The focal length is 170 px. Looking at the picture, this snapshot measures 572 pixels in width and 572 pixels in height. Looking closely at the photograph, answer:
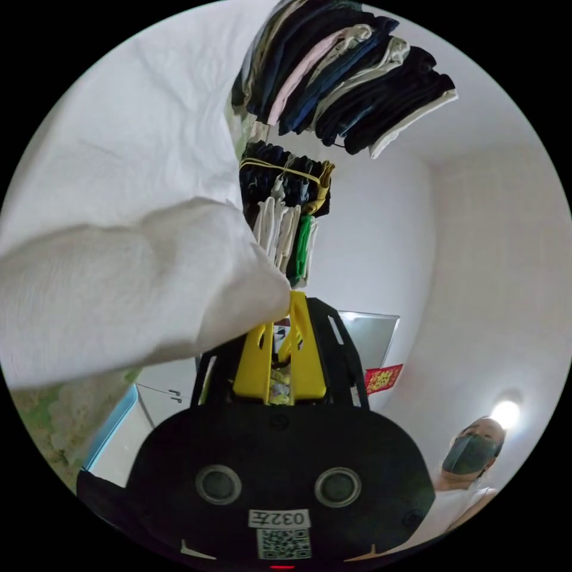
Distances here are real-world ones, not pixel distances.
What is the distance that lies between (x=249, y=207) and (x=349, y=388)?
1.758 feet

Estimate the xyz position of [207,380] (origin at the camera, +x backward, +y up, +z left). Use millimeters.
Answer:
(-65, -40, 36)

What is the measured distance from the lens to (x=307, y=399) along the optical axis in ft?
0.203

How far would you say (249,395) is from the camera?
0.061 metres

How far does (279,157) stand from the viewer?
535 mm

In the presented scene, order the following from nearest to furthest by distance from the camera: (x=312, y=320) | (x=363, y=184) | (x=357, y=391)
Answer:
1. (x=357, y=391)
2. (x=312, y=320)
3. (x=363, y=184)

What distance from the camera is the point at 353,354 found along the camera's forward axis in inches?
3.01

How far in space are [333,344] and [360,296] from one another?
1.591 metres

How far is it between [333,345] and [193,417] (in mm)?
69

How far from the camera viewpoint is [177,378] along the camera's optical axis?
3.016 ft

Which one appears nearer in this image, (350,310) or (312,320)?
(312,320)

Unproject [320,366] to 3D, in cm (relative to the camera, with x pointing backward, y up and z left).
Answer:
(-7.1, -3.4, -1.5)

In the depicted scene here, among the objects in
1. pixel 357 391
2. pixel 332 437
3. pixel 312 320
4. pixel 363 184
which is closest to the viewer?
pixel 332 437

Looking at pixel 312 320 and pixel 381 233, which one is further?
pixel 381 233

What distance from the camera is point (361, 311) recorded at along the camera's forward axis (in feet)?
5.064

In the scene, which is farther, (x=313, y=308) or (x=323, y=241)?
(x=323, y=241)

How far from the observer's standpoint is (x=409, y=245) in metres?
1.484

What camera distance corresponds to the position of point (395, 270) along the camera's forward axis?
151.4 cm

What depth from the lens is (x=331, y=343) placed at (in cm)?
8.2

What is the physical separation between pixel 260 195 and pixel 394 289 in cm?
160.5

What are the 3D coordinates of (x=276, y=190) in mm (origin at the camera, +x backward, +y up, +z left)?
(-536, 364, 37)

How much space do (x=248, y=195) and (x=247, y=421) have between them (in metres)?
0.625
